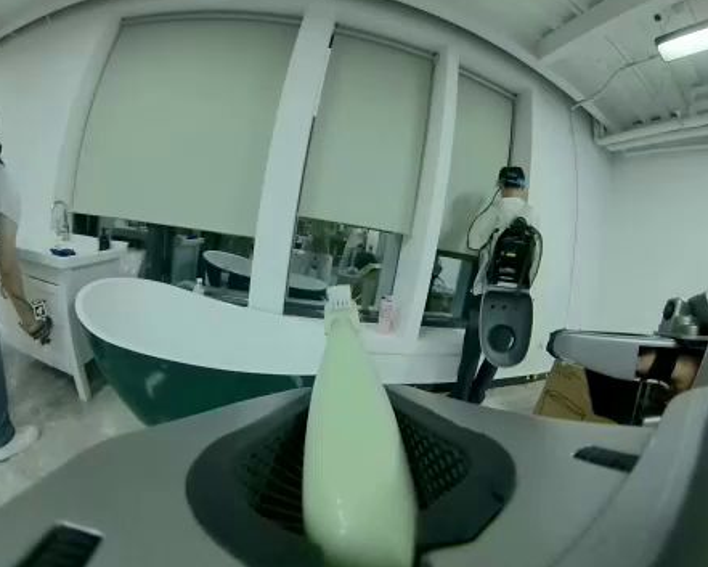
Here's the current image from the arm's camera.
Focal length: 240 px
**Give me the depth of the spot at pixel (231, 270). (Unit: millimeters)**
approximately 1840 millimeters

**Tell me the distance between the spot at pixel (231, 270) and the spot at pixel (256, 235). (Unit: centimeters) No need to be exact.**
approximately 73 centimeters

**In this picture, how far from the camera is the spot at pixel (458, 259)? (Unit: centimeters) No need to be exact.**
approximately 195 centimeters

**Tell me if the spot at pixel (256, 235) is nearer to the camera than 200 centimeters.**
yes

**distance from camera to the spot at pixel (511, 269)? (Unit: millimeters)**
approximately 1295 millimeters

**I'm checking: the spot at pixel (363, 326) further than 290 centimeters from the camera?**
no

